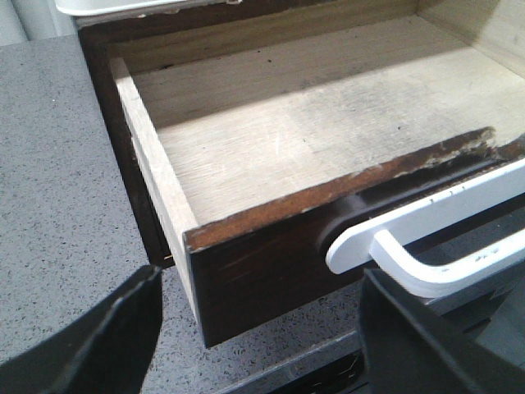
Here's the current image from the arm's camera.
Question: Which edge of the photo, right or left, is the white handle at 378,238 farther from?
Answer: left

Question: For 'the gripper does not have the white handle at 378,238 on its ___ side' to be inaccurate in the camera view, which word goes in the blank, left or right?
Answer: right

